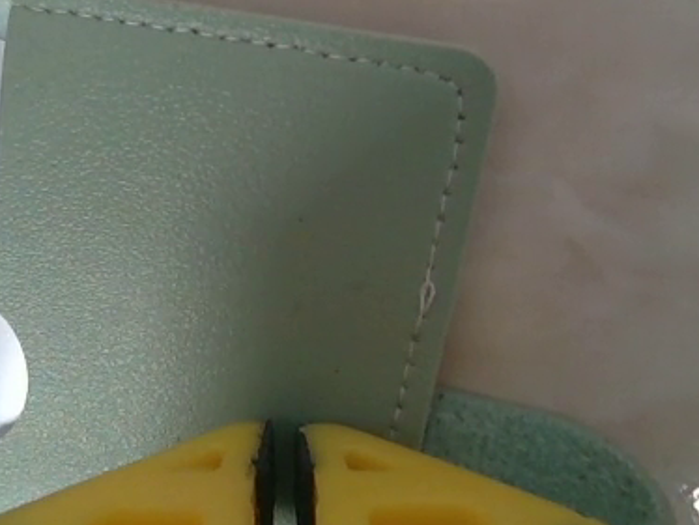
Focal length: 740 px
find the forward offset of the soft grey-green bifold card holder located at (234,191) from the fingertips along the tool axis 10 millimetres forward.
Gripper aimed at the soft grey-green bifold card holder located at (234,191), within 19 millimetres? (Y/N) N
